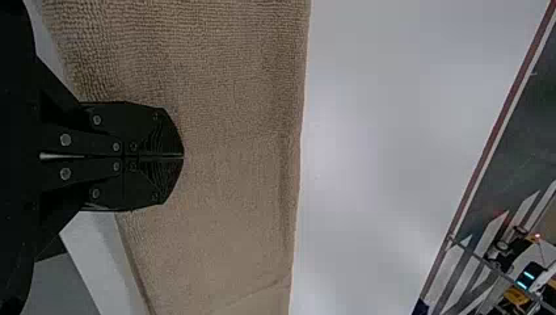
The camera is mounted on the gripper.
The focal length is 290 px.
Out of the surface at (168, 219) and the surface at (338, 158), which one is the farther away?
The surface at (338, 158).
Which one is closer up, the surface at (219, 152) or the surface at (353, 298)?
The surface at (219, 152).
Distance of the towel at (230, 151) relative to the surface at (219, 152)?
About 0.9 cm.
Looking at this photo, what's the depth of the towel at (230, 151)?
About 23.1 cm.
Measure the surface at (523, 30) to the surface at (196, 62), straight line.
About 45.0 cm.
